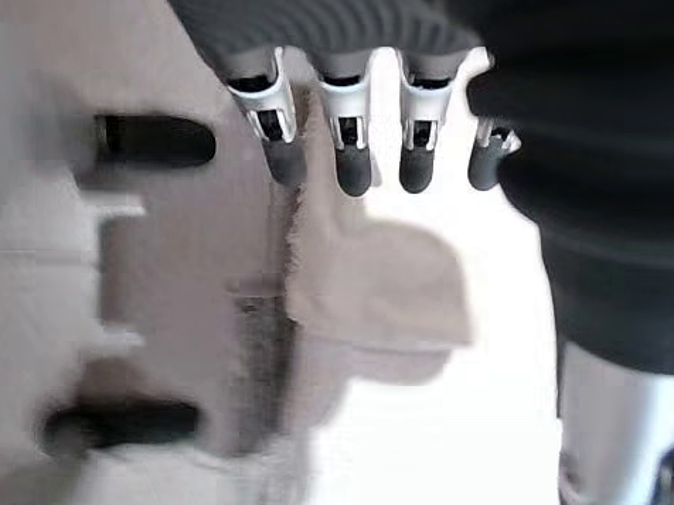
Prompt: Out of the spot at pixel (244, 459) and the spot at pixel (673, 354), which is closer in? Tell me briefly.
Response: The spot at pixel (673, 354) is closer.

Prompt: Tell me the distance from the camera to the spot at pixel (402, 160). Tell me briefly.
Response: 192 mm.

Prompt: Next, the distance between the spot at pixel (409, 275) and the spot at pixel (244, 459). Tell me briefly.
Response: I get 356 mm.

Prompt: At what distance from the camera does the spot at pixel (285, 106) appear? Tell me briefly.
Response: Roughly 142 mm from the viewpoint.

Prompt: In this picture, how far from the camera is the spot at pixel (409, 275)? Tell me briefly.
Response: About 412 mm.

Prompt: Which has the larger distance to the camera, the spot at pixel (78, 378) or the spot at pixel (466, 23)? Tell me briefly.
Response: The spot at pixel (78, 378) is the farther one.

